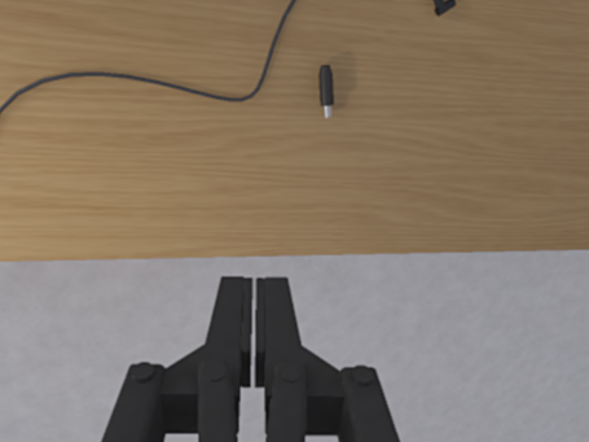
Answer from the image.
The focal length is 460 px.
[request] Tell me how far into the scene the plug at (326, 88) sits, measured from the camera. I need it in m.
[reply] 0.375
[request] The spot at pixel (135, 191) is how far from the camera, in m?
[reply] 0.381
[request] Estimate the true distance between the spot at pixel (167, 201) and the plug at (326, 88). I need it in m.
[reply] 0.164
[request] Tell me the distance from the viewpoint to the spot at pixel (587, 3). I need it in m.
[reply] 0.416
